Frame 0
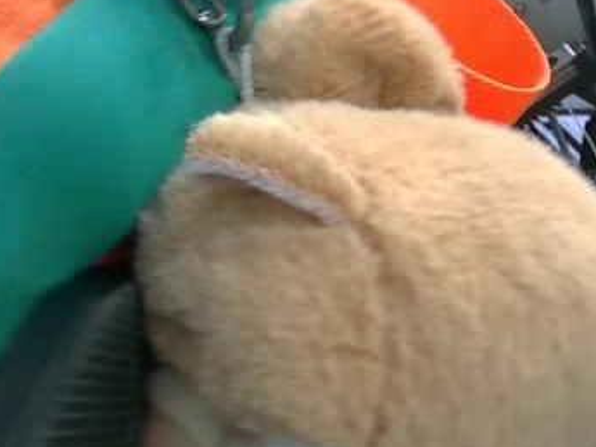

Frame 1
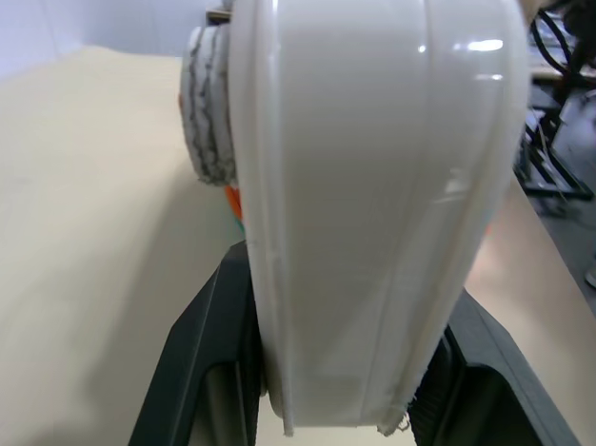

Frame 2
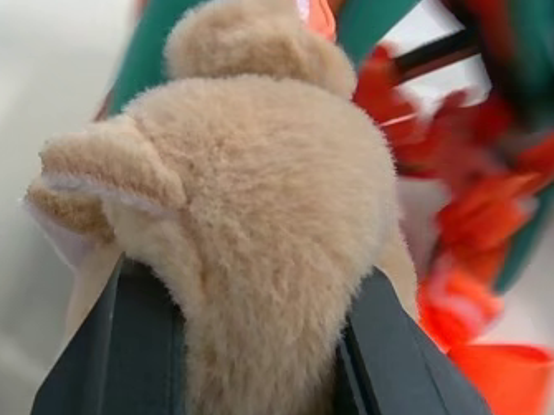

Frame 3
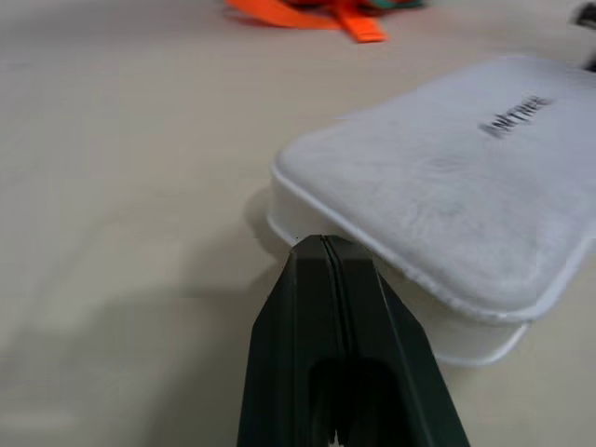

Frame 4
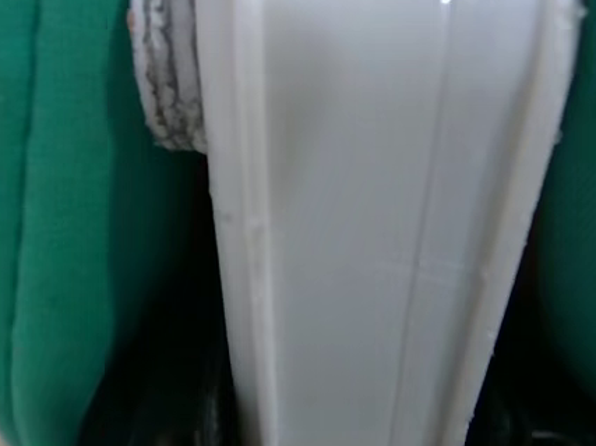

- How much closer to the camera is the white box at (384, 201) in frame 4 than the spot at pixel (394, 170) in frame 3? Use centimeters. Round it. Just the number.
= 6
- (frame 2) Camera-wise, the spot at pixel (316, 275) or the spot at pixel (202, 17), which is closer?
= spot at pixel (316, 275)
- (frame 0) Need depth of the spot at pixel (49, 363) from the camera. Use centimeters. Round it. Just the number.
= 7
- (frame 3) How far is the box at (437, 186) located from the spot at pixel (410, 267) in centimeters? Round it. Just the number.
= 3
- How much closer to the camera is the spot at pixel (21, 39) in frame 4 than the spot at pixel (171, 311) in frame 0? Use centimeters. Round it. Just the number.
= 3
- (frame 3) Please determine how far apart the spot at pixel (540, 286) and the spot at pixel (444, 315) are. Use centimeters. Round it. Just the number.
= 2
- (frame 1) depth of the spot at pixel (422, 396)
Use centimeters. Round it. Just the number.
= 7
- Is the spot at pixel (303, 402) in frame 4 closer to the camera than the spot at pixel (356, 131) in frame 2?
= yes
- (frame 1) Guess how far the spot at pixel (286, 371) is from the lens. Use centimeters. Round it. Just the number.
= 6
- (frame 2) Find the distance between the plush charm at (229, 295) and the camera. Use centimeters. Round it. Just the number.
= 7
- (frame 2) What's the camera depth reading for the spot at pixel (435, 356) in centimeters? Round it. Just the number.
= 7
